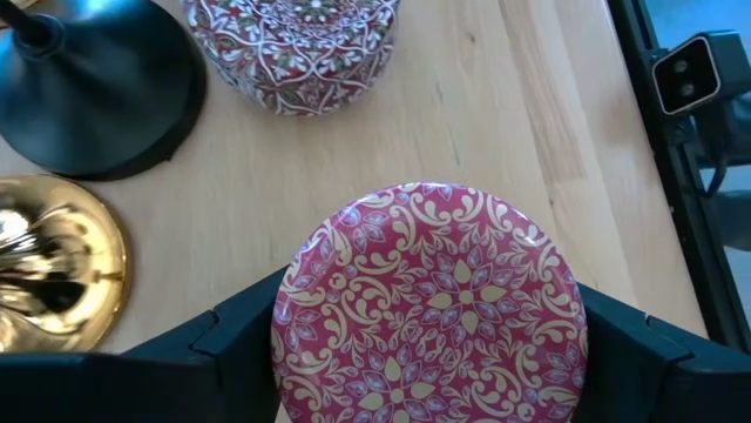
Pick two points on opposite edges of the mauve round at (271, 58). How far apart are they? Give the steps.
Actual span ≈ 5.1 cm
Edges: (209, 58), (387, 58)
Span in pixels = 387 - 209 = 178 px
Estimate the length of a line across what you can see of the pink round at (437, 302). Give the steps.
Actual span ≈ 6.0 cm
Edges: (276, 302), (581, 302)
Span in pixels = 581 - 276 = 305 px
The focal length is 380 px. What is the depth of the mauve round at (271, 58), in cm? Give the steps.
Distance from the camera = focal length × actual span / span in pixels = 380 × 5.1 / 178 = 10.9 cm
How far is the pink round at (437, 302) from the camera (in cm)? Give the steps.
Distance from the camera = focal length × actual span / span in pixels = 380 × 6.0 / 305 = 7.5 cm
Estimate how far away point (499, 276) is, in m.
0.075
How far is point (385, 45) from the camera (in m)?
0.113
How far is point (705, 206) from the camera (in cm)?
29.5
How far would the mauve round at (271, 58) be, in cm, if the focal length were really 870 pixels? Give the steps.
Distance from the camera = focal length × actual span / span in pixels = 870 × 5.1 / 178 = 24.9 cm
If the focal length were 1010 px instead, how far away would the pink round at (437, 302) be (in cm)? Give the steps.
Distance from the camera = focal length × actual span / span in pixels = 1010 × 6.0 / 305 = 19.9 cm
